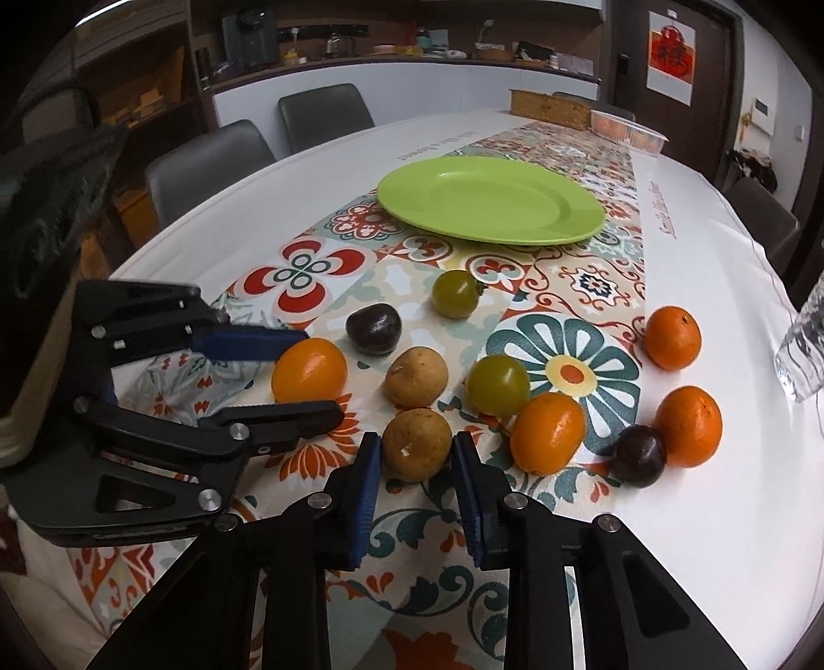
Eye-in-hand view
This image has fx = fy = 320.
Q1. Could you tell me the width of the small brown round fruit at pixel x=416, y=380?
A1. 2.9 cm

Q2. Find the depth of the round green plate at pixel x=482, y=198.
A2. 27.9 cm

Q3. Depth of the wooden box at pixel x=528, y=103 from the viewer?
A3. 71.9 cm

